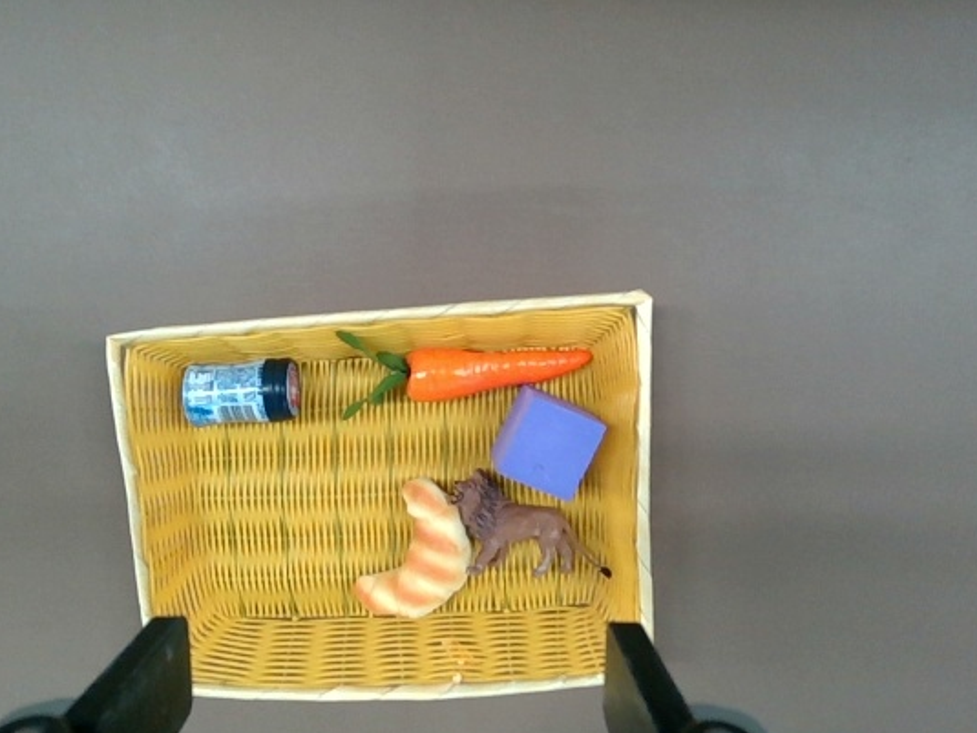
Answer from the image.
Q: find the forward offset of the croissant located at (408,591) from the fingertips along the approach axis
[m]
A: 0.37
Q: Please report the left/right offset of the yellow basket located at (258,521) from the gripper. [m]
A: left: 0.14
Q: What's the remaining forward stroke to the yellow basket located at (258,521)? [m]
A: 0.41
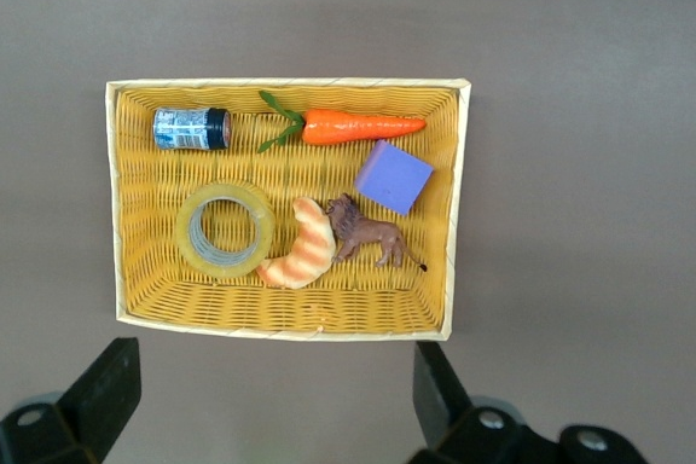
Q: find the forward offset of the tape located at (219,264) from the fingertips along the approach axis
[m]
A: 0.38
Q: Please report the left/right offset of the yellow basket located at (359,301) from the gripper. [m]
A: right: 0.07
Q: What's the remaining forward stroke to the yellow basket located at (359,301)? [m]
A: 0.39
